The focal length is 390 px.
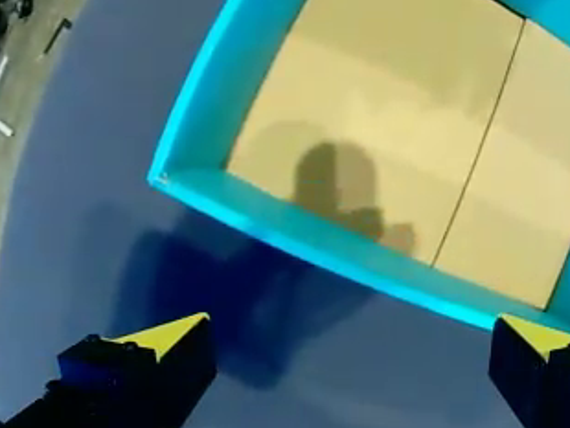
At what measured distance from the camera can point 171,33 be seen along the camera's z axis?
0.35 metres

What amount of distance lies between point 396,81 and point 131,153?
0.861ft

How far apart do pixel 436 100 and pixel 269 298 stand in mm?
242

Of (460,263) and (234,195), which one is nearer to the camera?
(234,195)

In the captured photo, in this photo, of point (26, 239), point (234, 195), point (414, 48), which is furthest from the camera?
point (26, 239)

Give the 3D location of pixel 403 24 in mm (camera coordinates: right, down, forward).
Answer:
(107, -178, 322)

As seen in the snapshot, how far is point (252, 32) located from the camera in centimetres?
25.1

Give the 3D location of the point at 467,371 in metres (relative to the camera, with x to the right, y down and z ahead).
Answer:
(0.183, 0.172, 0.353)

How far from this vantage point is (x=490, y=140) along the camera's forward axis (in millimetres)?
326

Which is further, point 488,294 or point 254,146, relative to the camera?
point 254,146

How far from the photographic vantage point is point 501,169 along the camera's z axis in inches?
12.88

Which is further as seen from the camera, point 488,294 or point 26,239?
point 26,239

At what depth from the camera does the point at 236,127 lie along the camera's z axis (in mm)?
329

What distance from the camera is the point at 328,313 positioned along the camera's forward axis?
358 millimetres

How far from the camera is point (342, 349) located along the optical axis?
360 mm

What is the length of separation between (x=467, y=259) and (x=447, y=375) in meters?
0.13

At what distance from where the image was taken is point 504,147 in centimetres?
32.5

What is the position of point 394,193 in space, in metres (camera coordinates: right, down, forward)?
(0.098, -0.018, 0.339)

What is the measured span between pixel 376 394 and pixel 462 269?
0.512ft

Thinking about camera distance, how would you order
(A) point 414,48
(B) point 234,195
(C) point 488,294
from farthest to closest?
(A) point 414,48 → (C) point 488,294 → (B) point 234,195

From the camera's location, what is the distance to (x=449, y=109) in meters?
0.33

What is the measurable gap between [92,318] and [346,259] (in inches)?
12.27

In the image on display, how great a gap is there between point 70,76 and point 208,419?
39.5 centimetres
